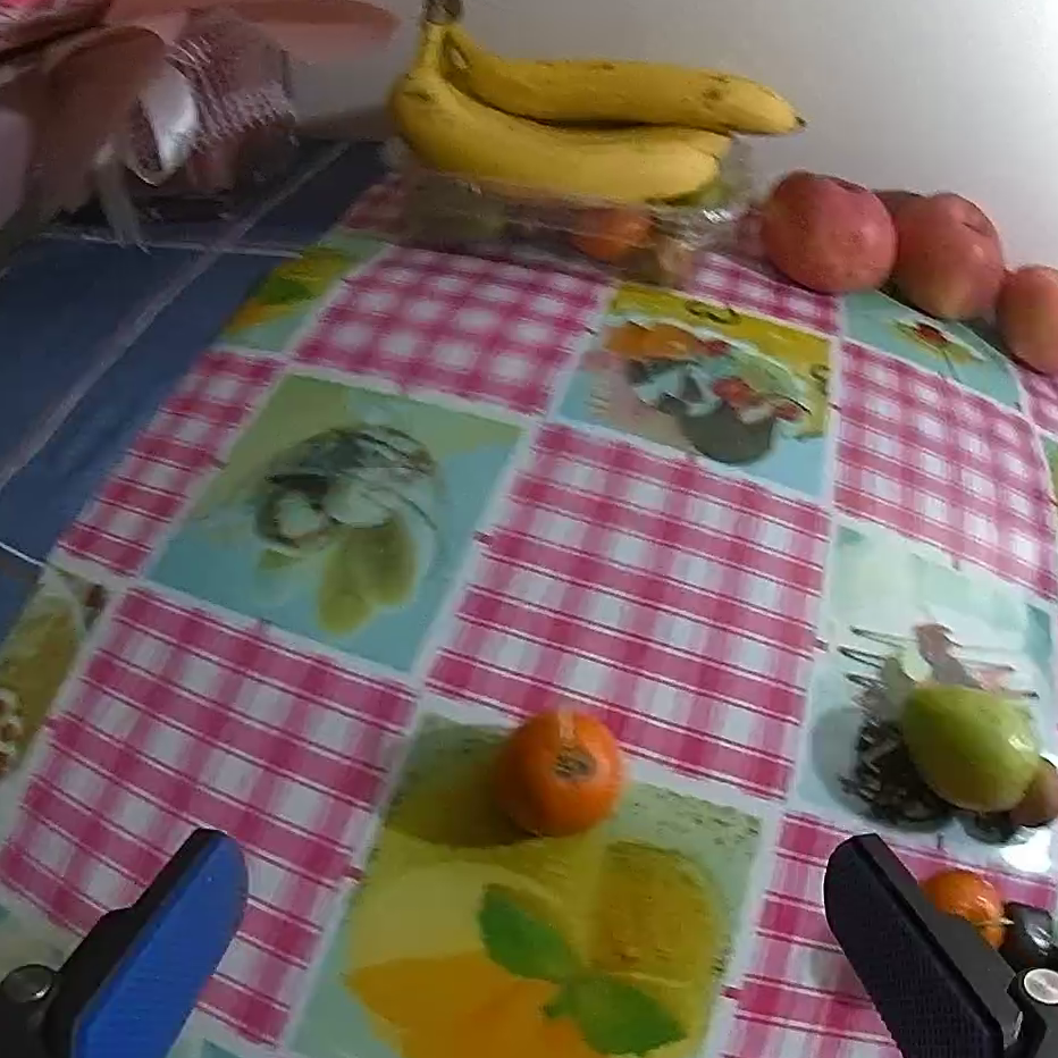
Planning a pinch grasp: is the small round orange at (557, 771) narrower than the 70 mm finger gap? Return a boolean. true
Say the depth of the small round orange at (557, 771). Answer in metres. The z-distance from the camera to the small round orange at (557, 771) is 0.182 m.
